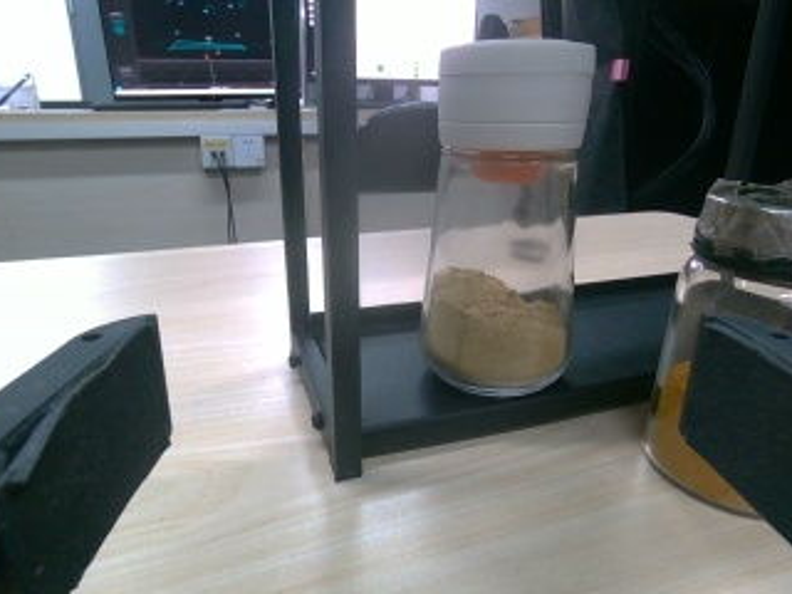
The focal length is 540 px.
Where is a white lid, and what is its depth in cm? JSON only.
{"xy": [516, 80], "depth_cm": 18.2}
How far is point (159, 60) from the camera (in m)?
1.656
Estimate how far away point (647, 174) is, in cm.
150.5
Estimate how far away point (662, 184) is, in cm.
149.4
